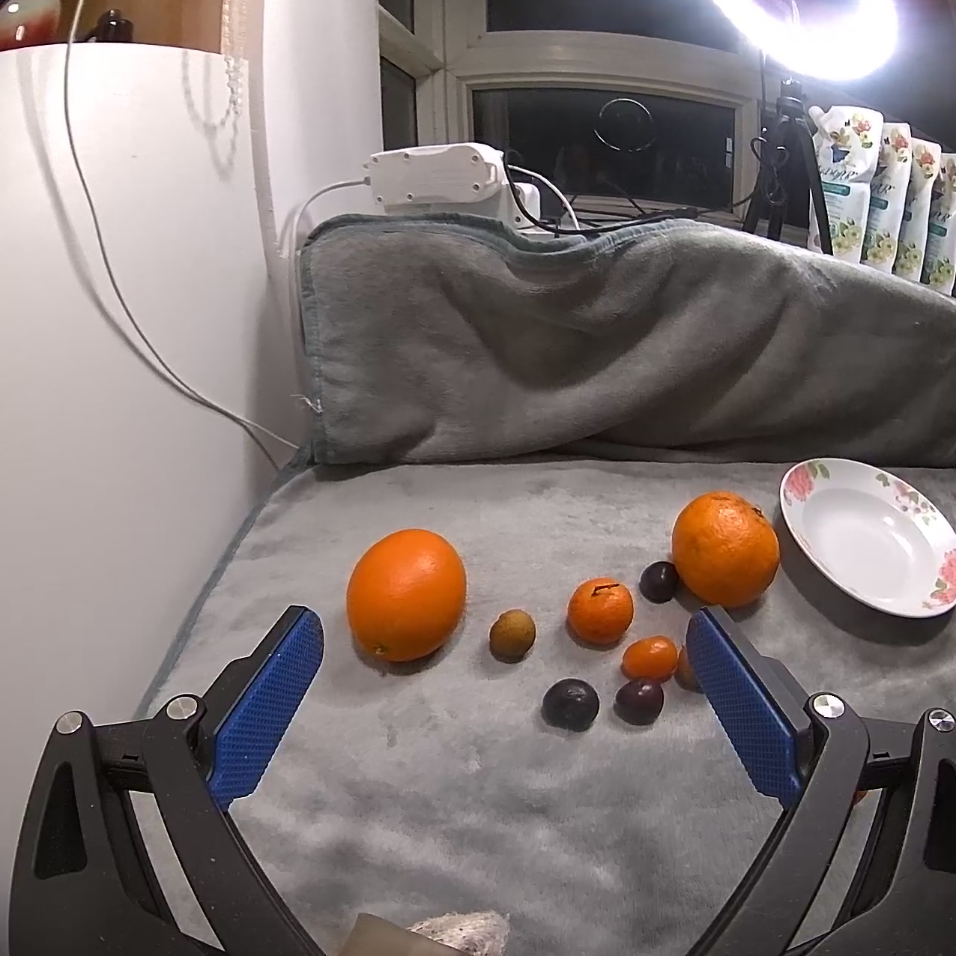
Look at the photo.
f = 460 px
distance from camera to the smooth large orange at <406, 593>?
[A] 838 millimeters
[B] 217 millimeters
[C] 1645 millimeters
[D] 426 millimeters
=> B
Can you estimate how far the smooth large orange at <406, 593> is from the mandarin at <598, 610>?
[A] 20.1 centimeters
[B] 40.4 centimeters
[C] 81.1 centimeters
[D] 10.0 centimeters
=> D
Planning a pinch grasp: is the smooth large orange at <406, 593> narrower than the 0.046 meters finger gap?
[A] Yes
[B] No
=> B
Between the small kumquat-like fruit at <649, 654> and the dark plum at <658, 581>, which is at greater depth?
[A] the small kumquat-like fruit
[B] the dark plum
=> B
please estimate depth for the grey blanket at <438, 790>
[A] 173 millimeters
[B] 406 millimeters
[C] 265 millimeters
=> A
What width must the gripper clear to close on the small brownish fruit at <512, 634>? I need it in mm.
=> 25 millimeters
